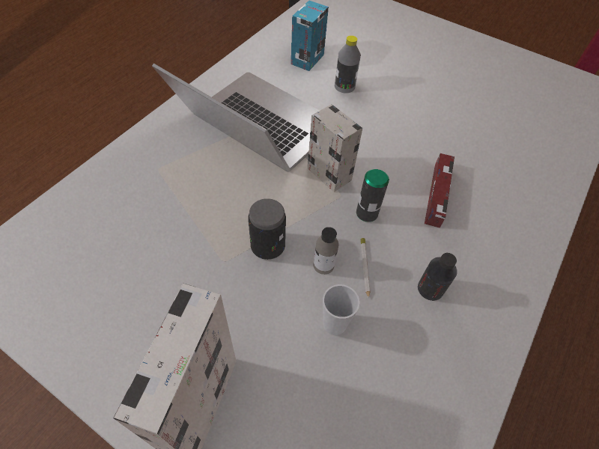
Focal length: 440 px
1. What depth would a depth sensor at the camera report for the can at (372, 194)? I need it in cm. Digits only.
96.4
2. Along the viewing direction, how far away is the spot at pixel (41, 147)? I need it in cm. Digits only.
208.2
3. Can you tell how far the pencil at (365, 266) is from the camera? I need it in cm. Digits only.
96.8
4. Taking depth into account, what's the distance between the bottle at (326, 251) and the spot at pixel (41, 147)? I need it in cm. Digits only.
178.4
